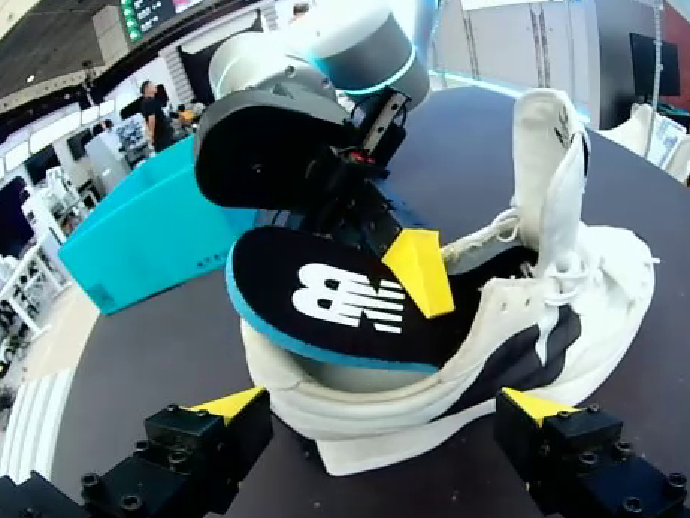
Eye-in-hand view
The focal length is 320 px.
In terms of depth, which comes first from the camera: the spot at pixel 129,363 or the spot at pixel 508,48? The spot at pixel 129,363
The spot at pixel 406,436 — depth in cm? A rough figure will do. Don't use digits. Sixteen centimetres
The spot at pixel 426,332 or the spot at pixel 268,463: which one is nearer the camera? The spot at pixel 426,332
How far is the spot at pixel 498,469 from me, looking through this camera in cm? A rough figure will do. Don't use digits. Fourteen centimetres
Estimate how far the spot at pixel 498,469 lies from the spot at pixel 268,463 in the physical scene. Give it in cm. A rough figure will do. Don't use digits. Fifteen centimetres
